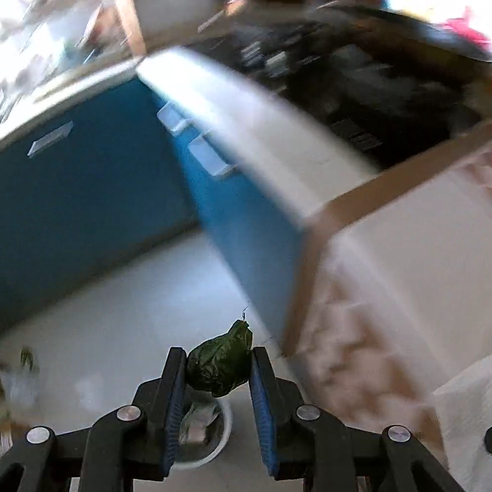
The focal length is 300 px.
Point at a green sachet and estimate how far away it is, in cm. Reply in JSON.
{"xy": [220, 363], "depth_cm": 11.4}
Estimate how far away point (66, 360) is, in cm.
108.2
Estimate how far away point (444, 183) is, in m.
0.270
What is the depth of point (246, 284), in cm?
85.5
